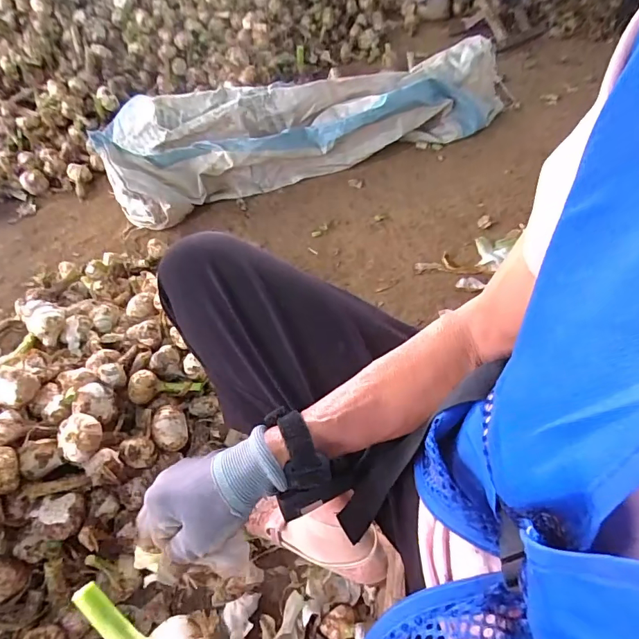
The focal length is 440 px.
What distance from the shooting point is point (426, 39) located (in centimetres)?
146.8

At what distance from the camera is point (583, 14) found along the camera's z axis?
5.041 ft

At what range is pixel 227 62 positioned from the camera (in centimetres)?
124.9

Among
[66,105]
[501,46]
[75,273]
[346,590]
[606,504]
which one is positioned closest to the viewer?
[606,504]

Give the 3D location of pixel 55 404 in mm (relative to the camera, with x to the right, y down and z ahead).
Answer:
(-360, 116, 579)

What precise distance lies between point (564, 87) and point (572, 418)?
140.9cm

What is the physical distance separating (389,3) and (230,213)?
1.177 meters

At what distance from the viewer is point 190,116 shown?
1041 mm

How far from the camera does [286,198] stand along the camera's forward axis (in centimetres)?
107.9

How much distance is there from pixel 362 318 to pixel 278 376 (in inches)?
3.99

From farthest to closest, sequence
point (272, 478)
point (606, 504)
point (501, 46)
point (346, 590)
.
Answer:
point (501, 46)
point (346, 590)
point (272, 478)
point (606, 504)

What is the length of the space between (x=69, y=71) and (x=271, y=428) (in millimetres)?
1376

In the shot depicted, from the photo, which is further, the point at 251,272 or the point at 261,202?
the point at 261,202

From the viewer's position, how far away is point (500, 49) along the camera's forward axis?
1395mm

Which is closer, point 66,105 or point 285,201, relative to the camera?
point 285,201

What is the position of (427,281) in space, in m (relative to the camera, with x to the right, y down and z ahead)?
(0.215, -0.075, 0.894)

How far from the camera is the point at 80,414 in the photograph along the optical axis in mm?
546

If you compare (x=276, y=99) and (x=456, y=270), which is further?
(x=276, y=99)

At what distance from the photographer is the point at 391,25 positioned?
1.562 m

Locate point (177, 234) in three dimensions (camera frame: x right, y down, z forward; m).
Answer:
(-0.321, -0.189, 0.988)

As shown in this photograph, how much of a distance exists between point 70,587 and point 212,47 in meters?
1.349

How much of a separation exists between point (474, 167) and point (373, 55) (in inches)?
25.33

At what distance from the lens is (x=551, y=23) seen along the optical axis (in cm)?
151.7
